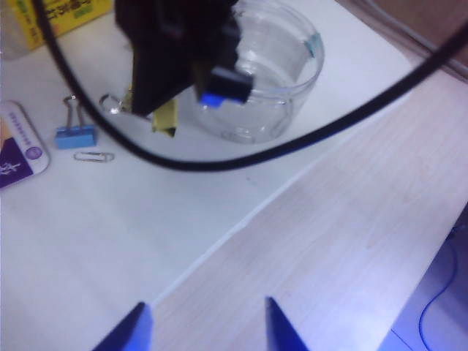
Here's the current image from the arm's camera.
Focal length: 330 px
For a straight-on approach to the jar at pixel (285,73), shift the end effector 5 cm to the right and 1 cm up.
